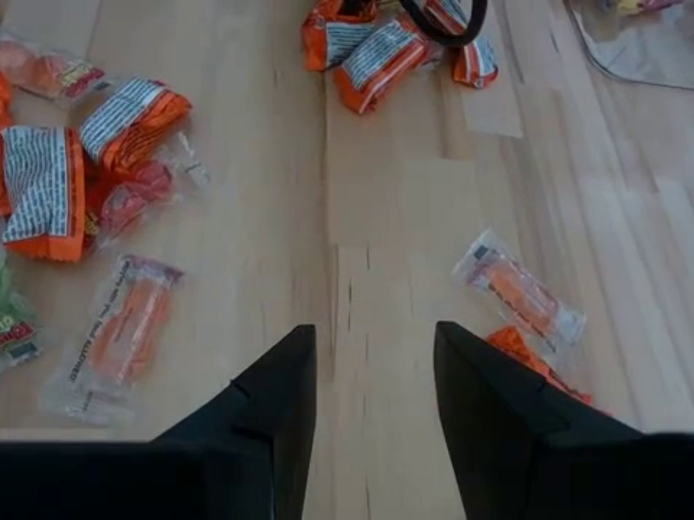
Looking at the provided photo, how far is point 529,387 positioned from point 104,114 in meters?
0.223

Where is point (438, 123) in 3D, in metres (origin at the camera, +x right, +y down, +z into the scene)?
(0.058, -0.086, 0.302)

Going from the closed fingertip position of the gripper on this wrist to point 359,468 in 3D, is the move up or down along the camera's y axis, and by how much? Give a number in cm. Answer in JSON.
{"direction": "down", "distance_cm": 7.0}

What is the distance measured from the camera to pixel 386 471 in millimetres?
203

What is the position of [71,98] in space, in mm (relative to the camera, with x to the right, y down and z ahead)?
(-139, -82, 229)

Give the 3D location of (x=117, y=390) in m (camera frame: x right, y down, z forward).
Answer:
(-0.094, 0.053, 0.186)

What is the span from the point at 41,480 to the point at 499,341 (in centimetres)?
22.8

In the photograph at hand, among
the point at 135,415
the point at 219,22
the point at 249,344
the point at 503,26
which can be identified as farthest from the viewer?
the point at 503,26

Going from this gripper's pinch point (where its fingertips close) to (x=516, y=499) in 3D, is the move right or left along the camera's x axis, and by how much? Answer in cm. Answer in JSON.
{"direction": "right", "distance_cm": 2.0}

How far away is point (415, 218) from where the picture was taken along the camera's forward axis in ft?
0.870

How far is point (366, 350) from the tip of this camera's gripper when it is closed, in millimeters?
118

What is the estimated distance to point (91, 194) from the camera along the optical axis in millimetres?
211

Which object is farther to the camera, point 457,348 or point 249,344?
point 249,344

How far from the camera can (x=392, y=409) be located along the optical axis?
216 millimetres

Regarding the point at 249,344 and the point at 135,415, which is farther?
the point at 249,344

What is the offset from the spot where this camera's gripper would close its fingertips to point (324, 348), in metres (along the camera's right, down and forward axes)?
(-0.015, 0.022, 0.110)

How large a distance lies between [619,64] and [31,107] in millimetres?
410

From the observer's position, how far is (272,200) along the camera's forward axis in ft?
0.807

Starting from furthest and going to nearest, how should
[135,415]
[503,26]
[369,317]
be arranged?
[503,26]
[369,317]
[135,415]

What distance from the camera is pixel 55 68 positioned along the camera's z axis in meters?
0.232

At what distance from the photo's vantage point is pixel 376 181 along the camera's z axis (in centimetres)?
27.0

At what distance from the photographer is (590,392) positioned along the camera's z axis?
247 millimetres

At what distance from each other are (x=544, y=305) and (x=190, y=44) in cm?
25.4

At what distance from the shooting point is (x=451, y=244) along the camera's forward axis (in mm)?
264

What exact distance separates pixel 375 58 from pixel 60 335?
221 mm

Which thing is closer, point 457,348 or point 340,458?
point 457,348

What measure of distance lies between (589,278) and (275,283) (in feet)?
0.599
